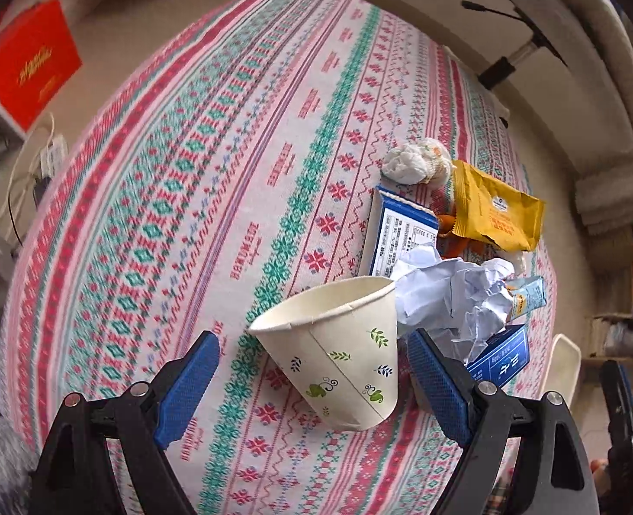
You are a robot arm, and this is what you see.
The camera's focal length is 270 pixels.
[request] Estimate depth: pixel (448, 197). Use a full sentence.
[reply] The distance between the lens and pixel (448, 197) is 22.5 centimetres.
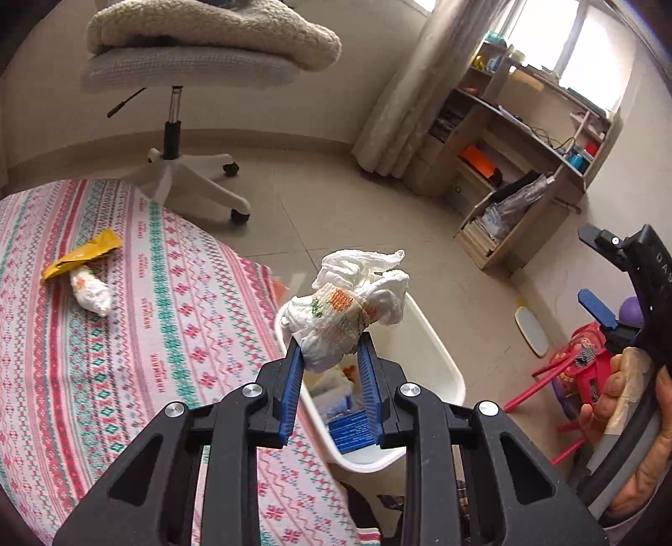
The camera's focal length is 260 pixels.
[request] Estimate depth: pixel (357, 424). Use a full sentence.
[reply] The distance between the lens and pixel (357, 424) is 36.4 centimetres.
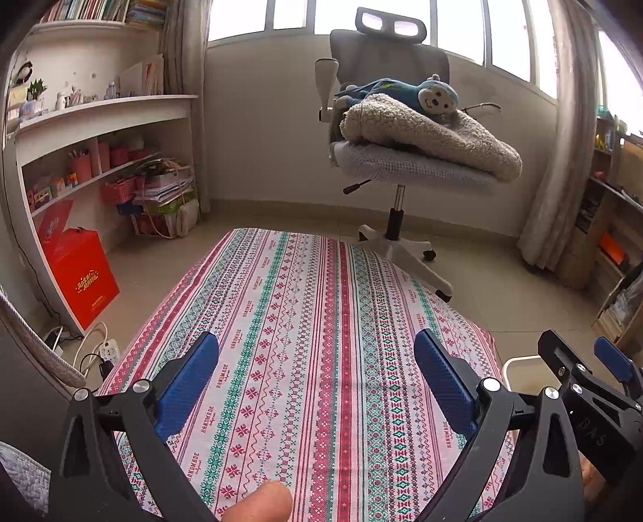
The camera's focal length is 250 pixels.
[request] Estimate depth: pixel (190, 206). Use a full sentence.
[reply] The distance between the lens and pixel (190, 206) is 119.0 centimetres.
